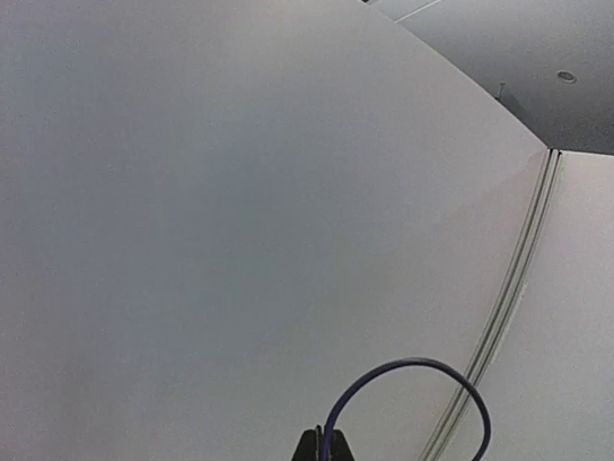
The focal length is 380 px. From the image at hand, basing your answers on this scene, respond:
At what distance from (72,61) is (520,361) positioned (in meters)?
0.93

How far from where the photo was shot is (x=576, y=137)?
2350 millimetres

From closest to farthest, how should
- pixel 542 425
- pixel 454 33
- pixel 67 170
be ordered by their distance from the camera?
pixel 67 170 → pixel 542 425 → pixel 454 33

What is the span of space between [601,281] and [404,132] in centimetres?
46.4

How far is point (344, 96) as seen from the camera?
54.6 cm

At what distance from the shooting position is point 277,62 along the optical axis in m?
0.50

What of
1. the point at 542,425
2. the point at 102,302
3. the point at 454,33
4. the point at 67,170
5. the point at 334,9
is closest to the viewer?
the point at 67,170

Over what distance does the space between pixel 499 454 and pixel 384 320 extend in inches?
15.48

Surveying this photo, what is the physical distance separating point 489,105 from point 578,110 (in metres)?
2.10

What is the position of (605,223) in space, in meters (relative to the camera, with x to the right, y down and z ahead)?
(0.579, -0.021, 0.584)

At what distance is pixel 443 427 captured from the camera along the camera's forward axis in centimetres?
73.9

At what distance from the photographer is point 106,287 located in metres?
0.47

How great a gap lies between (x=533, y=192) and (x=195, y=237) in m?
0.69

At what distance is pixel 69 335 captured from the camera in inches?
17.83

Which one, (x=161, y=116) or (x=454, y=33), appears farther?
(x=454, y=33)

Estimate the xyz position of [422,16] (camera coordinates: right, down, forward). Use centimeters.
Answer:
(69.8, -132.4, 202.6)

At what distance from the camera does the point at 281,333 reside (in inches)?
22.47

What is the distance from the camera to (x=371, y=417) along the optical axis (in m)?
0.67

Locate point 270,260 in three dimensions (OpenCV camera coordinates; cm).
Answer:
(-5.3, 4.3, 54.6)

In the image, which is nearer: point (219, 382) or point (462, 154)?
point (219, 382)

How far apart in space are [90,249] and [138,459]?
14.03 inches

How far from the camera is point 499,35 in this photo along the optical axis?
1.83 m

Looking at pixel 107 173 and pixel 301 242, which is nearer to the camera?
pixel 107 173
